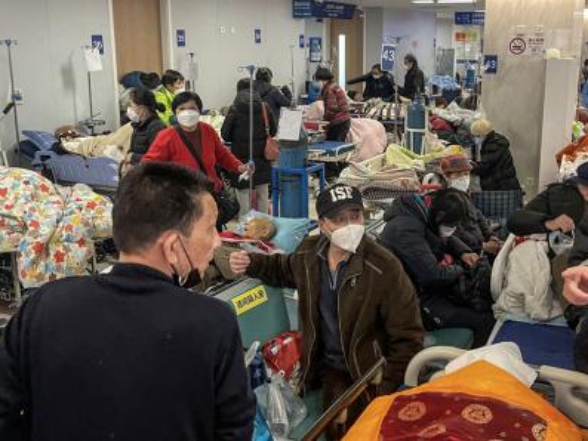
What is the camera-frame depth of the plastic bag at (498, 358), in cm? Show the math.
Edges: (446, 365), (536, 378)
Physical size across the view ≈ 29.9 cm
Size in pixels = sqrt((536 - 446)^2 + (378 - 365)^2) = 91 px
Focal length ≈ 720 px
Depth = focal length * physical size / size in pixels = 720 * 29.9 / 91 = 236.6 cm
